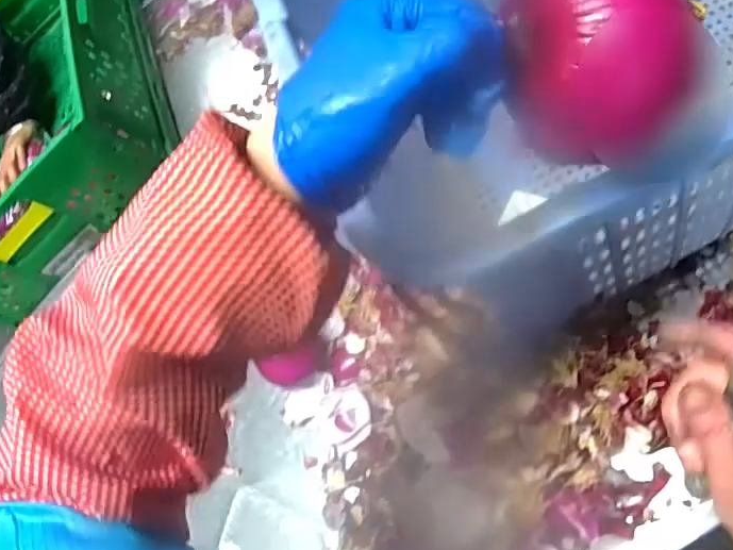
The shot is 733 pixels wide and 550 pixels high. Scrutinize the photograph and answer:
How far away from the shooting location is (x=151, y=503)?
318 mm

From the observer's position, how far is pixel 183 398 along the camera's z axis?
27.5 centimetres

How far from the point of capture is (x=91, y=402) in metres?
0.268

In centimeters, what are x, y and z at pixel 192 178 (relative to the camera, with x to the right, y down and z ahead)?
(-6.7, -3.7, 24.3)

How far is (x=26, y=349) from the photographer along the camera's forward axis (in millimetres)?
274

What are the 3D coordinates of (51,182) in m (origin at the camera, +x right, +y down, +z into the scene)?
(-0.385, -0.117, 0.721)

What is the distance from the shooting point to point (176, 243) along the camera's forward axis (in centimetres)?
24.0

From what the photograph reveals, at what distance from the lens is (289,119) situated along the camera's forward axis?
24.4cm

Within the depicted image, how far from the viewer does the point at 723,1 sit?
601 millimetres

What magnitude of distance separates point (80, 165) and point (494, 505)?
58.2 cm

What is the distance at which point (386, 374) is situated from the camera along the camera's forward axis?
24.70 inches

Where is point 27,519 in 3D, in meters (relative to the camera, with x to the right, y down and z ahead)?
(-0.161, 0.104, 0.255)

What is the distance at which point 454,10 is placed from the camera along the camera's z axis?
236mm
